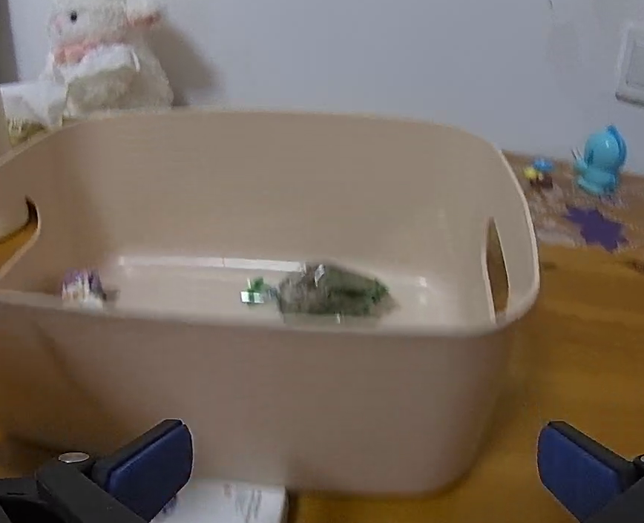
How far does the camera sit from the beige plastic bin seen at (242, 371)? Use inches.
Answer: The camera is 7.3 in from the beige plastic bin seen at (242, 371).
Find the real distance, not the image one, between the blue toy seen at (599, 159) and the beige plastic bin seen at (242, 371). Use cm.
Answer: ~45.7 cm
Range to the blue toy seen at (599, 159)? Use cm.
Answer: It's about 49.8 cm away.
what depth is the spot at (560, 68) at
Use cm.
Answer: The spot at (560, 68) sits about 53.7 cm away.
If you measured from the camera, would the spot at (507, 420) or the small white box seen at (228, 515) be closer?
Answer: The small white box seen at (228, 515) is nearer.
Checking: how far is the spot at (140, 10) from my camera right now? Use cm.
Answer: Somewhere near 51.7 cm.
